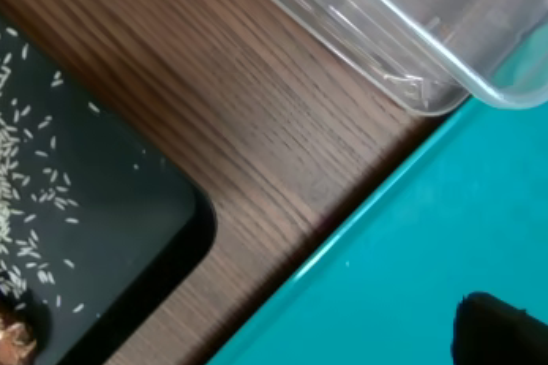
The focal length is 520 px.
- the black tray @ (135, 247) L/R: Left.
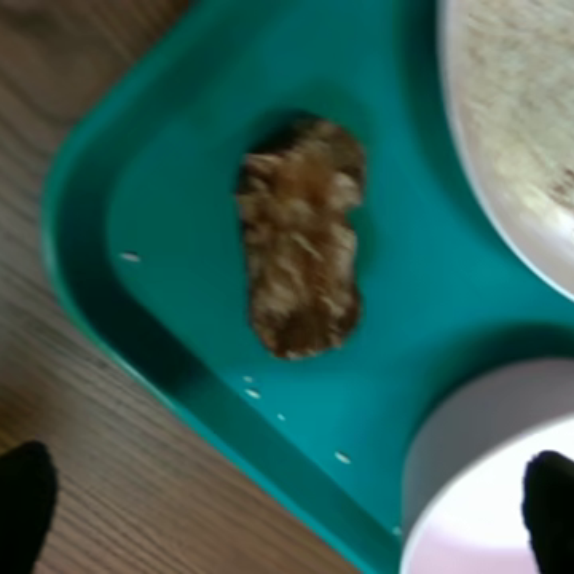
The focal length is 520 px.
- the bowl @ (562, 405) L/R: Right.
